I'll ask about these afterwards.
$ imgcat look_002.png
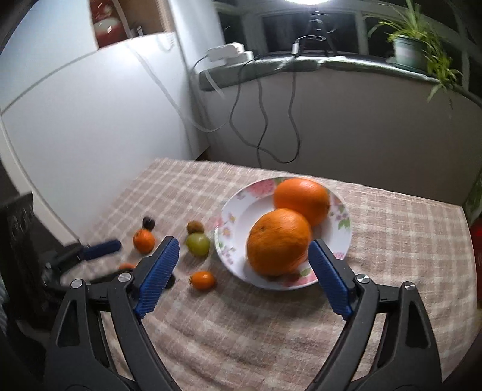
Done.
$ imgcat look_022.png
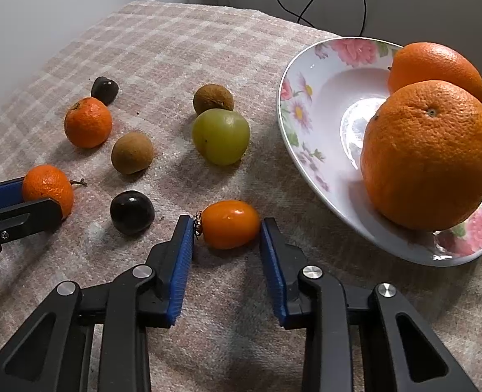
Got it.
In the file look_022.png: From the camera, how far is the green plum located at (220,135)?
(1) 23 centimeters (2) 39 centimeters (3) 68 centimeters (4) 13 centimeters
(4) 13 centimeters
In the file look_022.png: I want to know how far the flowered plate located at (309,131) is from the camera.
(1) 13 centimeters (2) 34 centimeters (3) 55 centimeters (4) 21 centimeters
(1) 13 centimeters
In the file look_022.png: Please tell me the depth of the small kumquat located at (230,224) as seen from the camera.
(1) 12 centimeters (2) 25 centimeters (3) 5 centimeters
(1) 12 centimeters
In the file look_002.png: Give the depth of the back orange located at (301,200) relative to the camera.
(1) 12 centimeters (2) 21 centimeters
(2) 21 centimeters
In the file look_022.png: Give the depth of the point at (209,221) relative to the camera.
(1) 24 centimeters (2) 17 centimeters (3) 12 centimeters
(3) 12 centimeters
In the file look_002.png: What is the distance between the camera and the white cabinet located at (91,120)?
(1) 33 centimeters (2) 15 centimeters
(1) 33 centimeters
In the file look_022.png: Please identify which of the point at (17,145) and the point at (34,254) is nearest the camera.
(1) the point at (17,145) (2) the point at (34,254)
(2) the point at (34,254)
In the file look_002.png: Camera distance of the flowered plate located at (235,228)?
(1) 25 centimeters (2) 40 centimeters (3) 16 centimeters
(1) 25 centimeters
